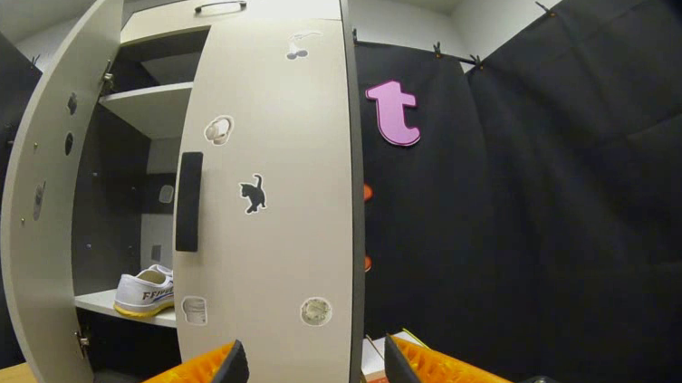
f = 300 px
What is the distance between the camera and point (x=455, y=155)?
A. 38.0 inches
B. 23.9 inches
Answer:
A.
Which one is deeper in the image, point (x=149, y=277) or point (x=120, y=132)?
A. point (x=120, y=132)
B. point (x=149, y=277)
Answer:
A.
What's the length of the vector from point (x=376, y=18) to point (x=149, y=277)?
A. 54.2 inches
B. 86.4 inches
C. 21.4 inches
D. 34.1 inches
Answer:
B.
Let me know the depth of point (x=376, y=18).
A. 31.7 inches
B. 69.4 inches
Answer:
B.
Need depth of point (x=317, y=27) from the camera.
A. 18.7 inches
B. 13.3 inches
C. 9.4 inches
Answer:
A.
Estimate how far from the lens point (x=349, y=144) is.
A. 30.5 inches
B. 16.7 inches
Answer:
B.
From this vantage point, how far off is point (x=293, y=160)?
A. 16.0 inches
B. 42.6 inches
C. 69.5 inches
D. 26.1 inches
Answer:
A.
